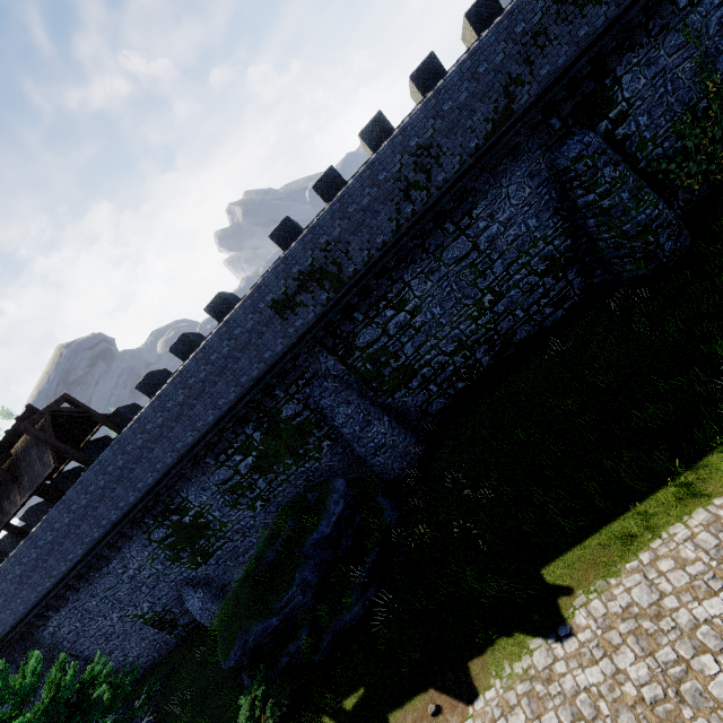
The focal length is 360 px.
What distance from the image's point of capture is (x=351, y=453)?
17953 millimetres

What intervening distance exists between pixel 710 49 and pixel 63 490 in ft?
119

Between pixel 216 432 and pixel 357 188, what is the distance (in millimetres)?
11786

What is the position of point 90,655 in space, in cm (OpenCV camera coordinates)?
(-1651, 1796, 2206)

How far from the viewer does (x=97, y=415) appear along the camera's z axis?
19.3 metres

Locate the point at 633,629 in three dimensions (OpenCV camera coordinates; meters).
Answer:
(5.77, 5.70, 7.68)

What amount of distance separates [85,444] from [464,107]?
2475 cm

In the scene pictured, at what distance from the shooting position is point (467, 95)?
12.0 metres

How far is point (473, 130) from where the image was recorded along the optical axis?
40.8ft

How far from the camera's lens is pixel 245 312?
1415 centimetres

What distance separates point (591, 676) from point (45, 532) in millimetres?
22411

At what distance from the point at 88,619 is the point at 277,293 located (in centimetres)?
2252

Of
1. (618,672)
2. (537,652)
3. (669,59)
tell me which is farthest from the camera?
(669,59)

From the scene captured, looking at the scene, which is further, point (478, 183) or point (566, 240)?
point (566, 240)

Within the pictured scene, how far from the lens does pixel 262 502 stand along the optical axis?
18.6 meters

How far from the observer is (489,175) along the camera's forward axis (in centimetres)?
1351

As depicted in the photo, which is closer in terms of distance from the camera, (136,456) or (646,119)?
(646,119)

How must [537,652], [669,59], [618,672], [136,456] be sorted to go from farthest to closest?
[136,456]
[669,59]
[537,652]
[618,672]

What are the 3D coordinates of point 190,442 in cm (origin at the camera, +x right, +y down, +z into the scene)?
(-768, 362, 1622)

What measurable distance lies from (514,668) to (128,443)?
638 inches

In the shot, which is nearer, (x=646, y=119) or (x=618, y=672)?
(x=618, y=672)

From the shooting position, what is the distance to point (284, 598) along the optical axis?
531 inches

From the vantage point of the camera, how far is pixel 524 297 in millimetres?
15570
